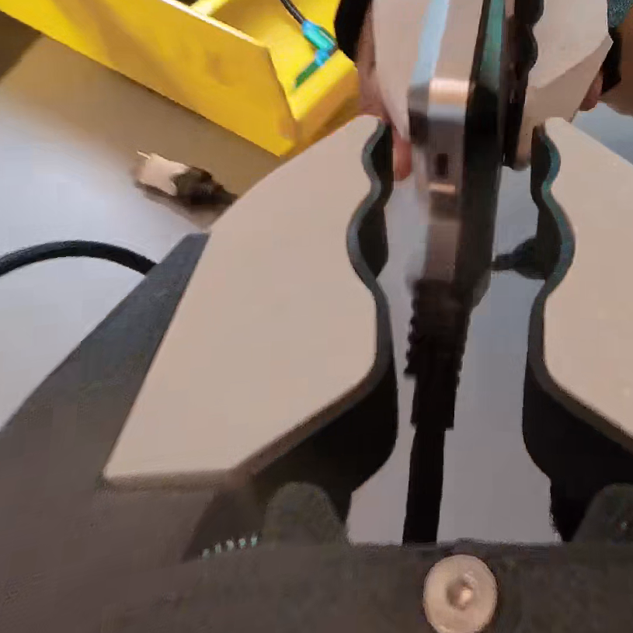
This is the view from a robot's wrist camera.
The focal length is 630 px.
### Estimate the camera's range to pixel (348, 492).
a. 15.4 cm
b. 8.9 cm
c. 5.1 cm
b

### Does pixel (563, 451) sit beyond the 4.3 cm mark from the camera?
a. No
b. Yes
b

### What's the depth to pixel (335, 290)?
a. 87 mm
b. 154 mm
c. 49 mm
a

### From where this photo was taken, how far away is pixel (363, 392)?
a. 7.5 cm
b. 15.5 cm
a

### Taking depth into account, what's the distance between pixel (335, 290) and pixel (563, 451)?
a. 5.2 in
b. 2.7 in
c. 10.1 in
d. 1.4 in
d

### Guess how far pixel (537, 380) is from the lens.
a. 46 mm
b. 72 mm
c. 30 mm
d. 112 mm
b

